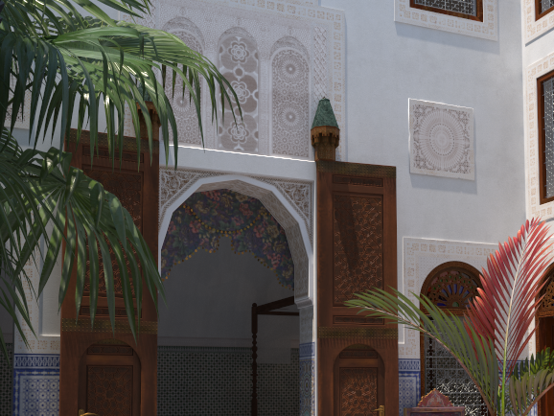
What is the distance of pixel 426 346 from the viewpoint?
8785 millimetres

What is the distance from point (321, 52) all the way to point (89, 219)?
2.47 m

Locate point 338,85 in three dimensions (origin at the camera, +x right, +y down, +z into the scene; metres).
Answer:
(0.44, -0.84, 6.02)

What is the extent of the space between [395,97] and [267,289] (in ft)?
9.73

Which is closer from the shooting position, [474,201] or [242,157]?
[242,157]

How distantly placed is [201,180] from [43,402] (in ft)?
5.59

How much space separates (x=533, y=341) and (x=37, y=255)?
358cm

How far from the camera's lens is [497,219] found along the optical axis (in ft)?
20.7

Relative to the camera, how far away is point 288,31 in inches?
235

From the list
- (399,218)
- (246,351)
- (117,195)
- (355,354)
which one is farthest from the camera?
(246,351)

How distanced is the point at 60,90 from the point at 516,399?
318 cm

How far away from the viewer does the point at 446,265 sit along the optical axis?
6058 mm

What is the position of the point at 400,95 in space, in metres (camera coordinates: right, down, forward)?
(0.89, -0.80, 6.20)

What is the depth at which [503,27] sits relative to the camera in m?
6.66

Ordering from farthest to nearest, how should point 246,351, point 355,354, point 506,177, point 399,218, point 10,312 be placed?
point 246,351, point 506,177, point 399,218, point 355,354, point 10,312

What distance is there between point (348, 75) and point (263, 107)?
72 cm

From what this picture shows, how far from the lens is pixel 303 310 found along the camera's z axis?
579cm

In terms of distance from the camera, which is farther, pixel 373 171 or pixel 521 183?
pixel 521 183

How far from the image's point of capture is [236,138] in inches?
223

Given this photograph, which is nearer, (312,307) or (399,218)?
(312,307)

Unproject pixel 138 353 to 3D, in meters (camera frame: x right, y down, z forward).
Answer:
(-0.84, 0.88, 5.05)

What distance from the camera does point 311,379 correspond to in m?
5.55

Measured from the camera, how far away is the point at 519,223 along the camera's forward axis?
251 inches
